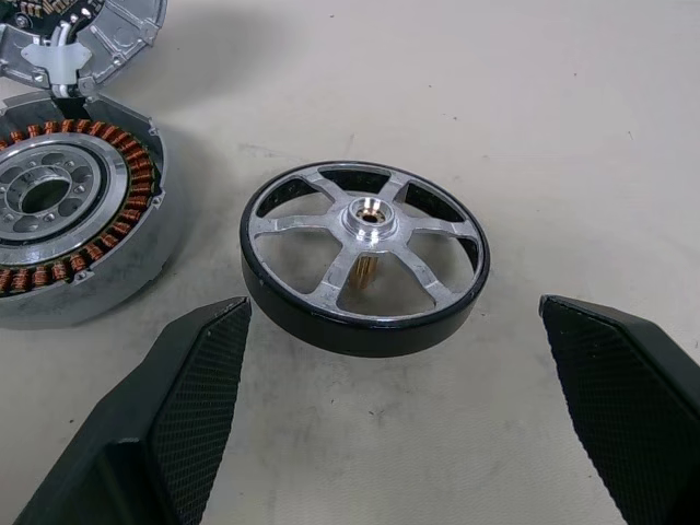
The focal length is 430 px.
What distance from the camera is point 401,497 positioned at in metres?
0.13

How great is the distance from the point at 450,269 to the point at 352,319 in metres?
0.06

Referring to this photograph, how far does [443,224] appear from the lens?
149 mm

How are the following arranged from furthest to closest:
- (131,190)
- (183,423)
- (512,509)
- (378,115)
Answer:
(378,115) > (131,190) > (512,509) > (183,423)

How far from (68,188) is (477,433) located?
0.554 feet

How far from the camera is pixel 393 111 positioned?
0.21 m

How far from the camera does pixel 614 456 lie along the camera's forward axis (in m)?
0.07

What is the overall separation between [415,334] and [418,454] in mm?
42

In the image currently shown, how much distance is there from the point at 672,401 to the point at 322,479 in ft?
0.32

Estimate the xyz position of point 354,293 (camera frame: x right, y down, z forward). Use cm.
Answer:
(0.3, 1.1, 15.6)

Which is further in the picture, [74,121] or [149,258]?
[74,121]

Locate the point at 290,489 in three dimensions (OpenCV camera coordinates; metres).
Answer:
(-0.017, 0.067, 0.127)

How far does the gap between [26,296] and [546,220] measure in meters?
0.19

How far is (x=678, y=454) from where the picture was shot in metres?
0.06

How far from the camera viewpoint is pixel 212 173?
0.18 m

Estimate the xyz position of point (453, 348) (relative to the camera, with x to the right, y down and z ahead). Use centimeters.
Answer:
(3.7, 3.0, 14.9)

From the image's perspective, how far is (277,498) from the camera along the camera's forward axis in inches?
4.96

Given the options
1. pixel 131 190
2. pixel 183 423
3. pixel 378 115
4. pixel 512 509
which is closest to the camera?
pixel 183 423

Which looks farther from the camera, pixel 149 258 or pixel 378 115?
pixel 378 115

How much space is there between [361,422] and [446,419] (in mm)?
27

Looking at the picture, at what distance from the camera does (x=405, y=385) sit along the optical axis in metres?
0.14

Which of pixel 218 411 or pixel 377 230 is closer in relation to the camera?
pixel 218 411

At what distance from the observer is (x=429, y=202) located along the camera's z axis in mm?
164
